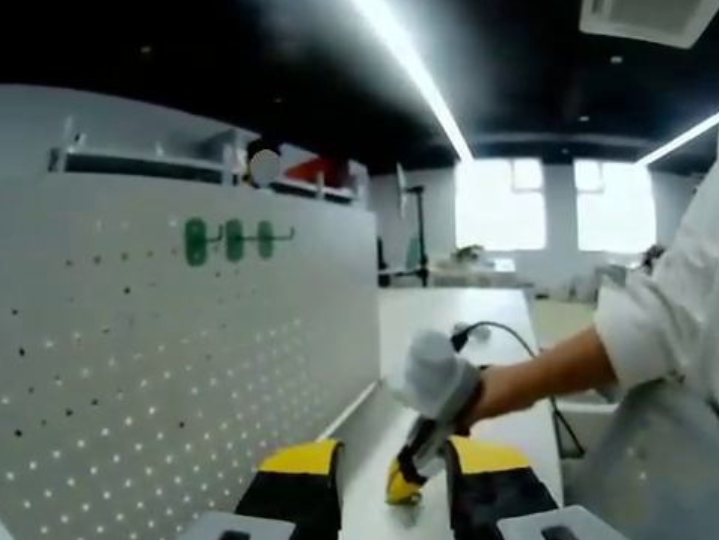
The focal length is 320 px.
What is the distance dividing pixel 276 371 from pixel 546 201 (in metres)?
5.375

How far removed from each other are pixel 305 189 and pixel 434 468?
3.679m

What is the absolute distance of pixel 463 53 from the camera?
2.436 metres

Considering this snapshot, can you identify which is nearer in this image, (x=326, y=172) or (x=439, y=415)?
(x=439, y=415)

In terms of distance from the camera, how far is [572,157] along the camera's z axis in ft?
14.071

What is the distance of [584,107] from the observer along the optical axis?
283.7 centimetres

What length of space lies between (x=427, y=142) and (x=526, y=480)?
5173 mm

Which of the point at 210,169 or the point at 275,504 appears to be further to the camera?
the point at 210,169

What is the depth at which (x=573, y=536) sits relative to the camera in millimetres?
39

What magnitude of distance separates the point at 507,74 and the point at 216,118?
10.434ft

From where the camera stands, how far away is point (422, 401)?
0.266 metres

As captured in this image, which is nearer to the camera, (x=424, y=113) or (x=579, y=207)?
(x=424, y=113)

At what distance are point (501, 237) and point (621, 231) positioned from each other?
2235 millimetres

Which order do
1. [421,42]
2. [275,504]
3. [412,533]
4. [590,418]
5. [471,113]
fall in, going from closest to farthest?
[275,504], [412,533], [590,418], [421,42], [471,113]

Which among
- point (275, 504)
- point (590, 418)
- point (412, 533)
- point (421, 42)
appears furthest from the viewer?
point (421, 42)

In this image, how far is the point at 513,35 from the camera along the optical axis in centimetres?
201.1

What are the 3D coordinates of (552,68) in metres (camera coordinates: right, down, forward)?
(1.910, -2.148, 2.395)

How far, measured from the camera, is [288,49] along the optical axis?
2346mm

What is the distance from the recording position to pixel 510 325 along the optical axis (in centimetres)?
108.1

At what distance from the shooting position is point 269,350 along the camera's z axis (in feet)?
1.210

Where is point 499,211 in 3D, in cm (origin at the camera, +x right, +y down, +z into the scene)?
(227.3, -98.3, 486.0)

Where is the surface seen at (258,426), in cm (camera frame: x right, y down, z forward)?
(-12.5, 18.3, 34.0)

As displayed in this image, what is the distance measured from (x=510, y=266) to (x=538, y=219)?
1.711 m
